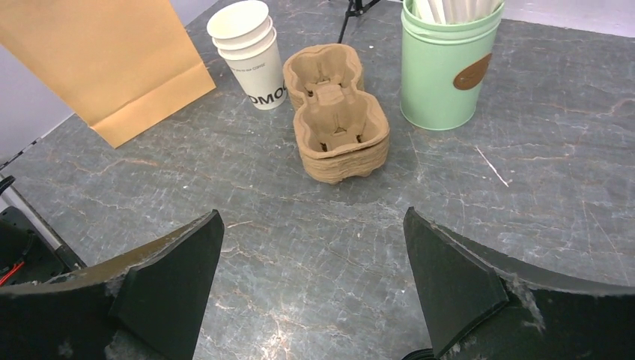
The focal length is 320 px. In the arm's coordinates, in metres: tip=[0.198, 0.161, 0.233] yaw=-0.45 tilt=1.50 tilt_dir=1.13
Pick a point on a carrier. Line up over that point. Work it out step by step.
Carrier: at (337, 112)
Spot straight below the gripper: (356, 322)
Gap right in the picture ~ -0.001 m
Gap up in the picture ~ 0.236 m
Picture right, in the arm's axes = (cos(yaw), sin(yaw)) = (cos(-0.45), sin(-0.45)) = (0.900, -0.435)
Picture up, in the arm's axes = (-sin(yaw), cos(yaw)) = (0.435, 0.900)
Move = gap right * picture right + gap up * picture up = -0.001 * (0.900, -0.435) + 0.236 * (0.435, 0.900) = (0.102, 0.213) m
Goal = tip + move = (0.198, 0.161) + (0.102, 0.213) = (0.300, 0.374) m
Distance to move = sqrt(0.102**2 + 0.213**2) = 0.236 m
Lined up to begin with (within 0.02 m)? 0.236 >= 0.02, so no
